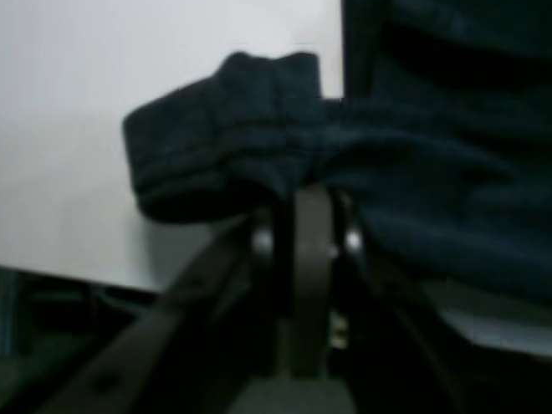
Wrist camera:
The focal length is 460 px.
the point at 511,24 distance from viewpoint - 158 millimeters.
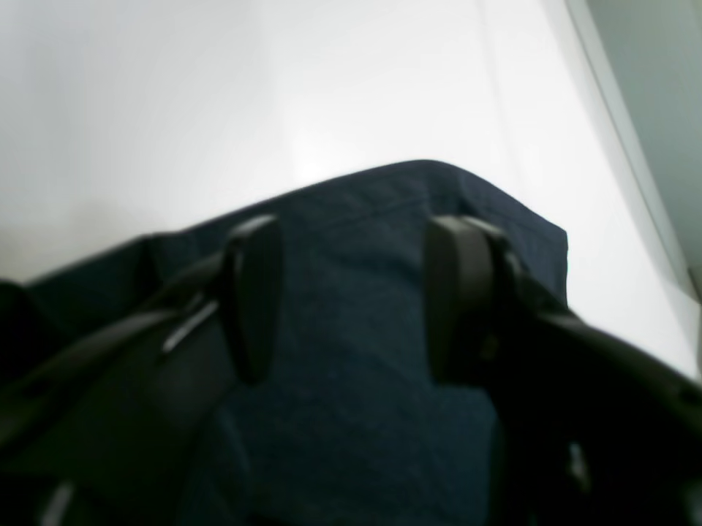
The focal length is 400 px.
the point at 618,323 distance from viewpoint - 447 millimeters.
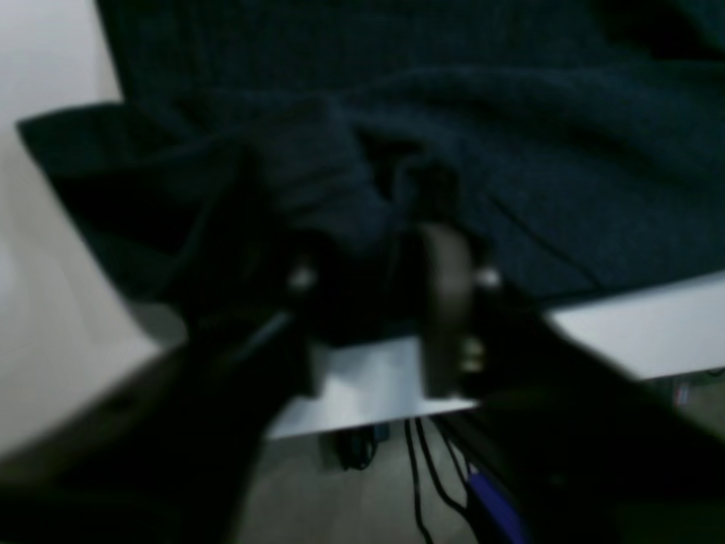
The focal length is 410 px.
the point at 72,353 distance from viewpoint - 111 millimeters.
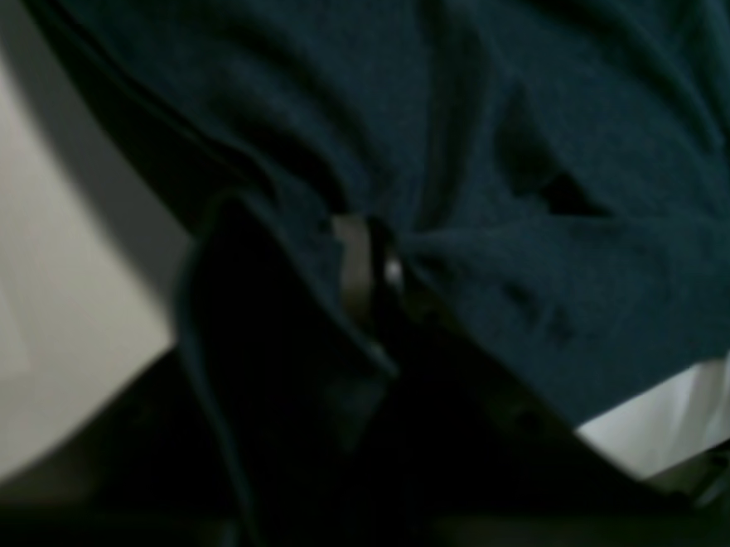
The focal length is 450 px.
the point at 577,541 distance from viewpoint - 41 millimeters.
